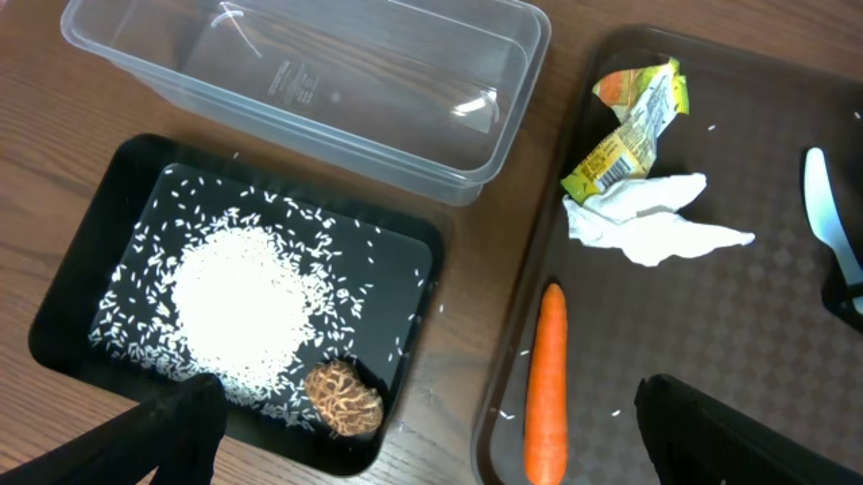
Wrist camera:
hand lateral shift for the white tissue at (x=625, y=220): right 14.2 cm
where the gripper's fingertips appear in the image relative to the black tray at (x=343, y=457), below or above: above
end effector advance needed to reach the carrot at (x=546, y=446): 13.6 cm
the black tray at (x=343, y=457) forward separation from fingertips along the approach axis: 14.8 cm
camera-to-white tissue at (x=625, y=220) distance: 32.6 cm
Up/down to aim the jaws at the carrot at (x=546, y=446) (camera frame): down
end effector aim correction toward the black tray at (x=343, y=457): left 6.7 cm; down 21.1 cm
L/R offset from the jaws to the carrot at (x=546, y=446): right 7.7 cm
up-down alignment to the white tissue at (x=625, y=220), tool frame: down 5.6 cm
